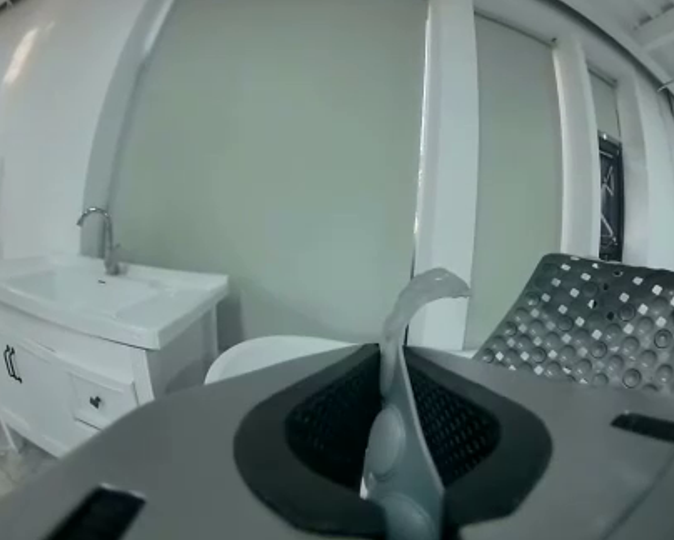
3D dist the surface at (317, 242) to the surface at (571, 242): 58.7 inches
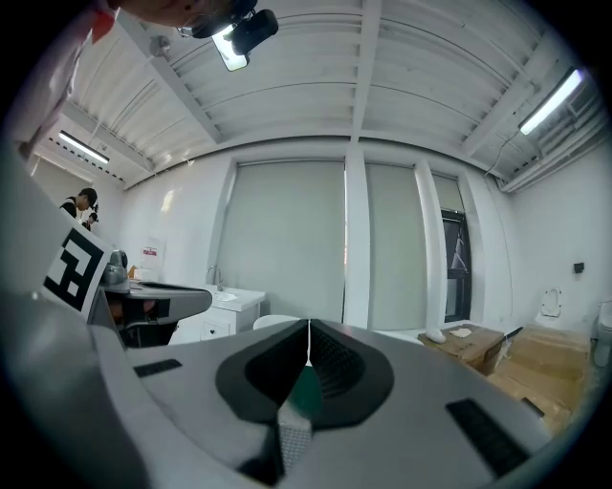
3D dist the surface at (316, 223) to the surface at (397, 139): 60.1 inches
